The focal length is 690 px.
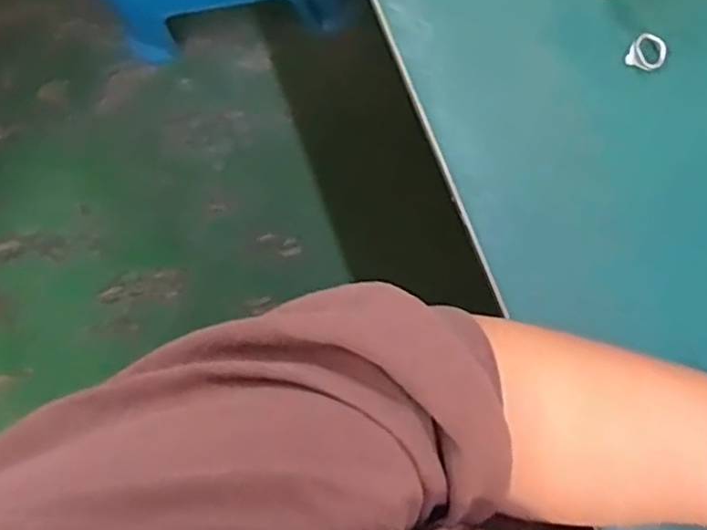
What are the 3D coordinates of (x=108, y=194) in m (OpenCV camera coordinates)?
(-0.391, -0.121, 1.217)

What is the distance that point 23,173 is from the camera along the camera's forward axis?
4.115ft

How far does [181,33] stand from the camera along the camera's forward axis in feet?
4.015

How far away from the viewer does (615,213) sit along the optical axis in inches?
14.62

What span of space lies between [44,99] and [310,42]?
478 millimetres

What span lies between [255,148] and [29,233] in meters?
0.381

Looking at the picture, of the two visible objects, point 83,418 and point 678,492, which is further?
point 678,492

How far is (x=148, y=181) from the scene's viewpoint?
121.9cm

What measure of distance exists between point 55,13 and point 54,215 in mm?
370

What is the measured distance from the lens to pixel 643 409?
282 mm

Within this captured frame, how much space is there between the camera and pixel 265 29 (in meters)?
1.191

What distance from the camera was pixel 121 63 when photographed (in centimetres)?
125.3

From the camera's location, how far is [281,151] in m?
1.201

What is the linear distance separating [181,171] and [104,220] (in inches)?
5.60

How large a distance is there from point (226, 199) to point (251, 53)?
25.3 cm

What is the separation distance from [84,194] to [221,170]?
0.720 feet

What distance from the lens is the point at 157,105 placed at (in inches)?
48.32

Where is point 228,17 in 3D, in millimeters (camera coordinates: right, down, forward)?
(-205, -422, 1196)

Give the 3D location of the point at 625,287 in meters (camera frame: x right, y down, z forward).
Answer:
(0.152, 0.013, 0.365)
